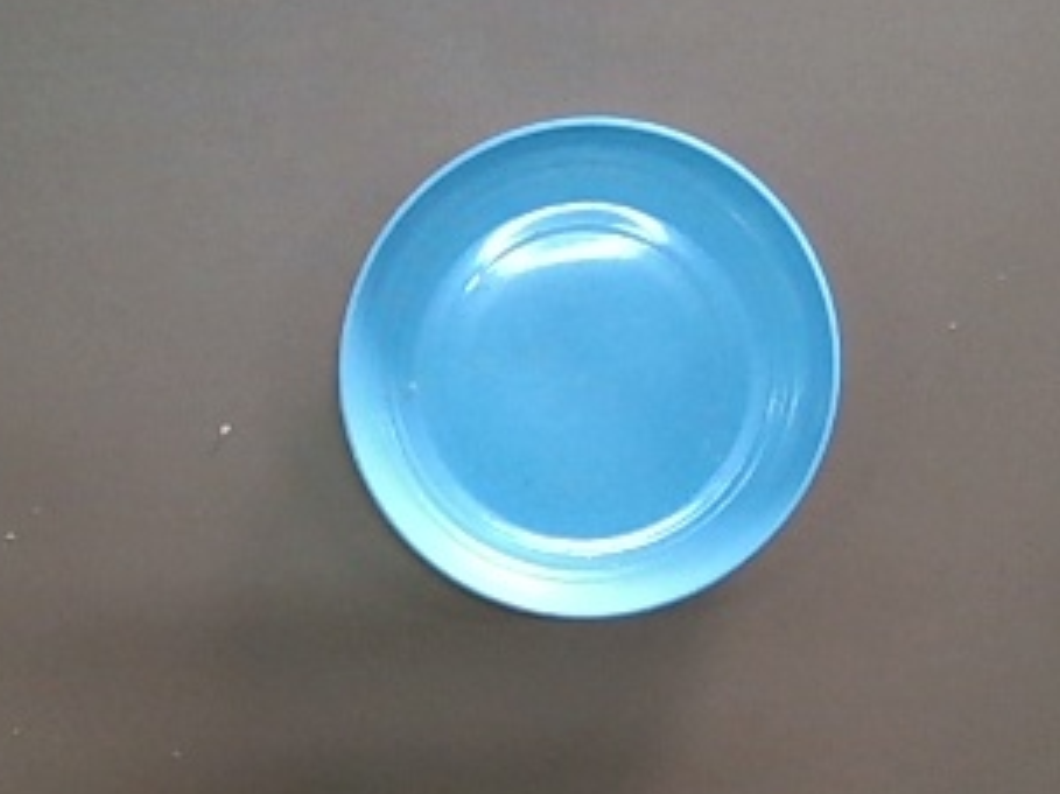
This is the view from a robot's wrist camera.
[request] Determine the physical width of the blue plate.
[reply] Approx. 19.7 cm
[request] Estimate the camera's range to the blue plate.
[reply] Approx. 55.3 cm
